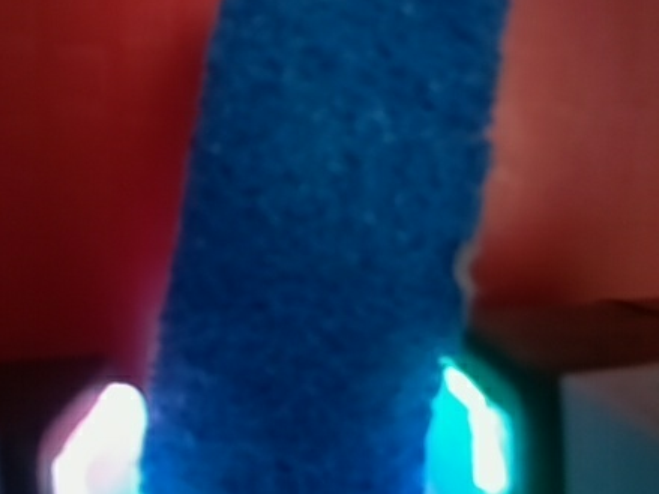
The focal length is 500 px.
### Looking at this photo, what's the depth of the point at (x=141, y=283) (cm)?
Close to 7.1 cm.

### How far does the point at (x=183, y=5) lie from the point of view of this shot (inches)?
Its depth is about 2.6 in.

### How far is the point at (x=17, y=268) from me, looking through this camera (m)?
It's roughly 0.067 m from the lens.

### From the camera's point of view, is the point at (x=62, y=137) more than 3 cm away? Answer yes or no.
yes

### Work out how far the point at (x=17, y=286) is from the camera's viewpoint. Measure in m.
0.068 m, roughly.

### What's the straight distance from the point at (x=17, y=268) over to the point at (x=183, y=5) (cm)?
Close to 4.5 cm.

